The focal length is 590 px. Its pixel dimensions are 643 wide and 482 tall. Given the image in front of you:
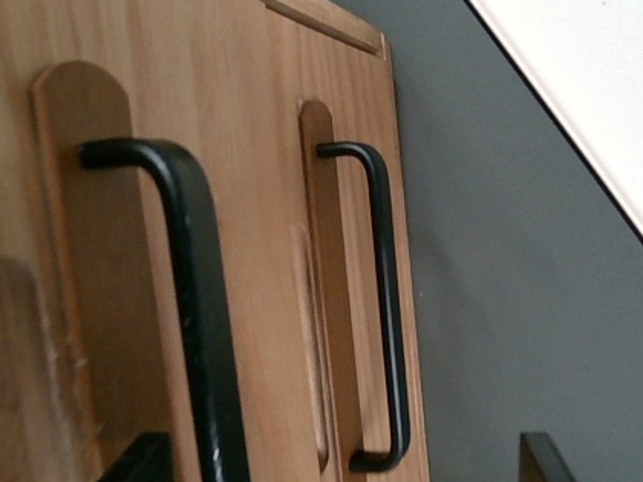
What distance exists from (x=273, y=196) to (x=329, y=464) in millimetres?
129

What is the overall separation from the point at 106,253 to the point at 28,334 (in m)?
0.030

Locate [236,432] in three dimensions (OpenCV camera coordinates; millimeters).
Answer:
(-21, 48, 151)

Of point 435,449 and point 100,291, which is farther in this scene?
point 435,449

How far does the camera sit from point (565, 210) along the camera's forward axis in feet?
1.188

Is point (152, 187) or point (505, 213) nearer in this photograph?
point (152, 187)

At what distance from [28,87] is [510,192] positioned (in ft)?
0.984

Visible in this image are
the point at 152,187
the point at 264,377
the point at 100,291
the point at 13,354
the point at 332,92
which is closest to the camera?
the point at 13,354

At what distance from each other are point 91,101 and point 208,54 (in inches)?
2.46

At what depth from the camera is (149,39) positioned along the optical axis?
0.186 m

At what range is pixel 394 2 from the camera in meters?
0.394

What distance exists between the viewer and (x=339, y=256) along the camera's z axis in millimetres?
293

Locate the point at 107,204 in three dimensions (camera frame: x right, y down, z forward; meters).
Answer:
(-0.057, -0.010, 0.165)

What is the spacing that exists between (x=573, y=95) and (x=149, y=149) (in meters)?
0.291

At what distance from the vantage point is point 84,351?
154 mm

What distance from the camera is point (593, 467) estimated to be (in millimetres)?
375

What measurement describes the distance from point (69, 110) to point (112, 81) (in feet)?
0.062

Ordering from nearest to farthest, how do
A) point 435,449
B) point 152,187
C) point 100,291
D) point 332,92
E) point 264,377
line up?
point 100,291 → point 152,187 → point 264,377 → point 332,92 → point 435,449

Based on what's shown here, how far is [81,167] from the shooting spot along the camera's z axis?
0.516ft

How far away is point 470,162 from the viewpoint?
38.6 centimetres

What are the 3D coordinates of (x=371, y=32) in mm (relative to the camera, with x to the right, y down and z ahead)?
(32, -132, 373)

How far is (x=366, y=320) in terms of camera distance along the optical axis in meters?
0.318

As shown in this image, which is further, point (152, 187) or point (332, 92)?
point (332, 92)
